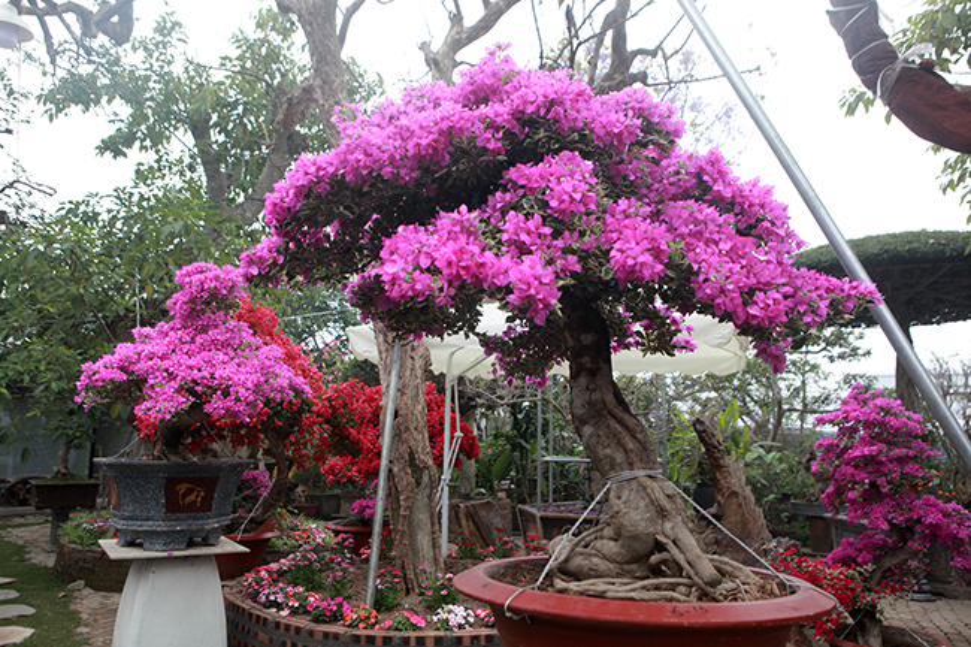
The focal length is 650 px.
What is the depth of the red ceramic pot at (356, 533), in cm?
464.8
